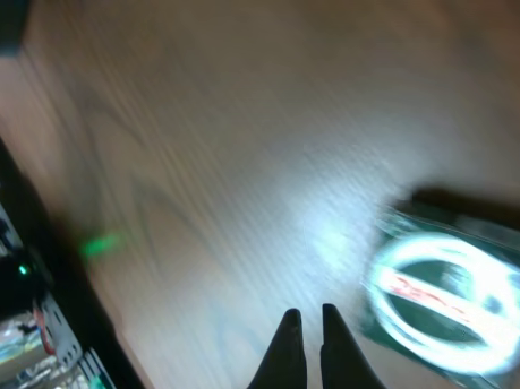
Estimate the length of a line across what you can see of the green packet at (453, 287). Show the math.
Actual size ≈ 6.5 cm
Opposite edges: (418, 362), (487, 220)
Apparent size = √((487 - 418)² + (362 - 220)²) = 158 px
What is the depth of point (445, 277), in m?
0.136
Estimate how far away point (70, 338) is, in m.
0.357
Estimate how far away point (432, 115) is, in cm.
15.0
